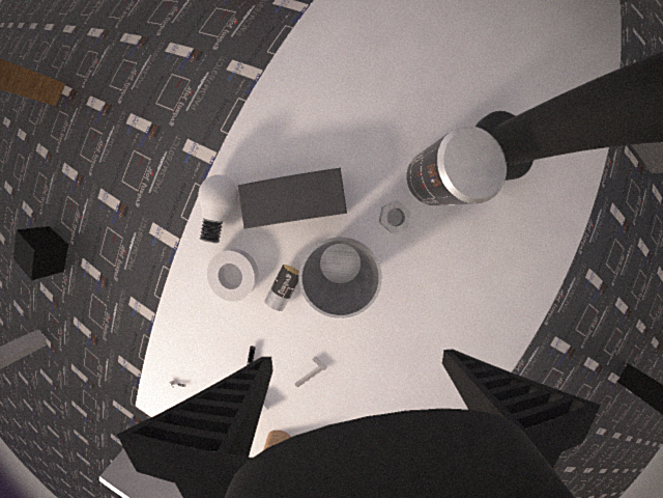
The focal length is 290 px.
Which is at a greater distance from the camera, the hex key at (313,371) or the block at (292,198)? the hex key
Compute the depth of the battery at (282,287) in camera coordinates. roughly 328 millimetres
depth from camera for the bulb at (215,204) roughly 302 millimetres
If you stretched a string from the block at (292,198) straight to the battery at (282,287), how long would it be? roughly 101 millimetres
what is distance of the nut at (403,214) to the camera roughly 327 millimetres
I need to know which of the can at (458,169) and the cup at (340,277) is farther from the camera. the cup
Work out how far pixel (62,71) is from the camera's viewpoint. roughly 924 millimetres
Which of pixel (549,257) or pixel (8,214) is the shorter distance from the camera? pixel (549,257)
